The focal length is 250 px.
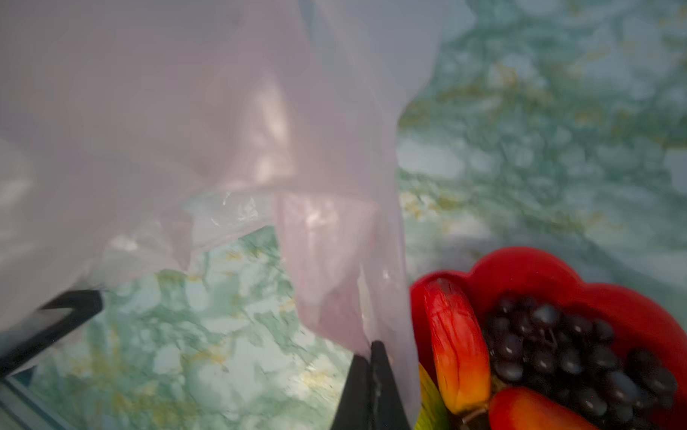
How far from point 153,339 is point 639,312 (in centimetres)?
53.2

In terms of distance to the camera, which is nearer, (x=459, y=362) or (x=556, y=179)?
(x=459, y=362)

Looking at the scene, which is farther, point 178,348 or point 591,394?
point 178,348

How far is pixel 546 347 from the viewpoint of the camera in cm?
18.5

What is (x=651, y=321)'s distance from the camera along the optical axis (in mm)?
173

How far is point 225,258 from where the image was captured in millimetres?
357

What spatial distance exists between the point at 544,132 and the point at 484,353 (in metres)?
0.227

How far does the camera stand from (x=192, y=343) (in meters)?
0.348

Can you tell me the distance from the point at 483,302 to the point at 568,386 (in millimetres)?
78

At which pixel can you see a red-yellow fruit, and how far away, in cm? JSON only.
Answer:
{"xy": [458, 345], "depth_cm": 19.8}

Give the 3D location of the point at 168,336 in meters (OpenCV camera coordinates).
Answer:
(-0.238, 0.156, 0.362)

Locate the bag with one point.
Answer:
(336, 267)

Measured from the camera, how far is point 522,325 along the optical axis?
7.65 inches

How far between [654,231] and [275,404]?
426mm

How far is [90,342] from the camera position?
1.321ft

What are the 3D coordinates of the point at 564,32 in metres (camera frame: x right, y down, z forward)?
(0.257, -0.199, 0.276)

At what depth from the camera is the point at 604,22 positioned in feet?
0.869

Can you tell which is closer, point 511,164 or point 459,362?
point 459,362

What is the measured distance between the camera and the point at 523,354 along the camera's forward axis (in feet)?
0.624
